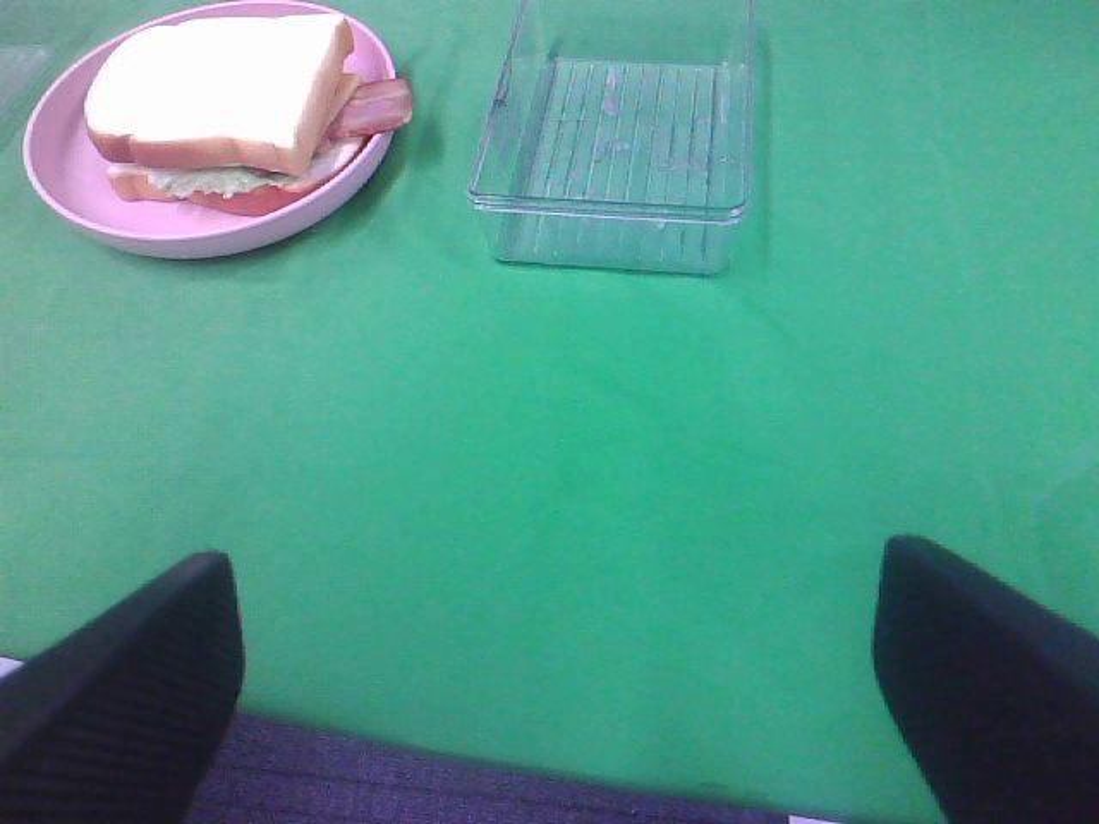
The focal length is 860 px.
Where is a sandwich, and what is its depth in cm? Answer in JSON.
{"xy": [234, 115], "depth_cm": 43.3}
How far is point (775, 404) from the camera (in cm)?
37.2
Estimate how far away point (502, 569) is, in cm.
33.8
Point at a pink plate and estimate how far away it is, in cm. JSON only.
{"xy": [66, 170], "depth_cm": 47.2}
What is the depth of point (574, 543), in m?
0.34
